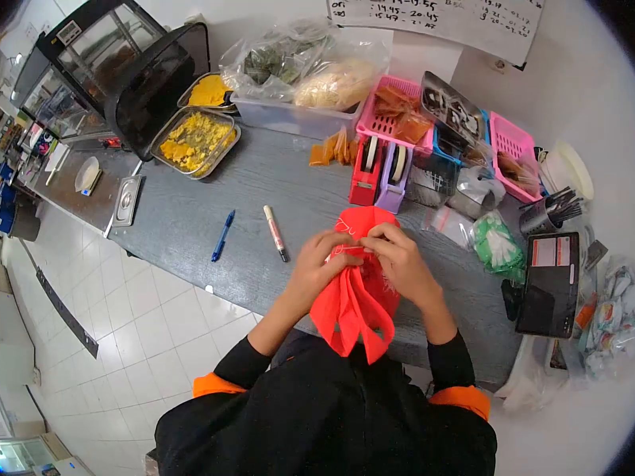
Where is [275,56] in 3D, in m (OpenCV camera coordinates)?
(-0.103, -0.483, 0.505)

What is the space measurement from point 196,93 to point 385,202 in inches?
30.15

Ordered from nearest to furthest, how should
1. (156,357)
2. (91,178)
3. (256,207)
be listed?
(256,207) → (91,178) → (156,357)

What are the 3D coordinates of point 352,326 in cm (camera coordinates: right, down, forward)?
(4.1, 10.0, 26.0)

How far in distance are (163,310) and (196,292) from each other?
0.293m

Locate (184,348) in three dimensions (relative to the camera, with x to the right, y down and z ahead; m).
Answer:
(-0.818, 0.679, 1.231)

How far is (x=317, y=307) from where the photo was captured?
26.5 cm

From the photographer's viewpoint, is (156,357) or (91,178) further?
(156,357)

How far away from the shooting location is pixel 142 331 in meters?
1.240

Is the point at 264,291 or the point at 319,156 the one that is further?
the point at 319,156

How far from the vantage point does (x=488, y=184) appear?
472 millimetres

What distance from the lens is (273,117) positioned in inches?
24.39

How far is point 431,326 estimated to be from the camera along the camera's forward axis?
295 mm

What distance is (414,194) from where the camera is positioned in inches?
22.08

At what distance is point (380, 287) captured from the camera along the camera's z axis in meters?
0.353

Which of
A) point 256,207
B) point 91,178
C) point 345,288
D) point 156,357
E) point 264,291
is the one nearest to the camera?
point 345,288

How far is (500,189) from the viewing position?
0.463 m

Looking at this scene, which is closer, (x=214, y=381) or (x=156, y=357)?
(x=214, y=381)

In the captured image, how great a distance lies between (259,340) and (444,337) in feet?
0.886

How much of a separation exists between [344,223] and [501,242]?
0.434m

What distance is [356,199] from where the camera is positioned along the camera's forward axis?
1.829 feet

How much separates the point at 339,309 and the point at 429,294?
12.6 centimetres

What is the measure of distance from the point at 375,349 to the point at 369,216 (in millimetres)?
249
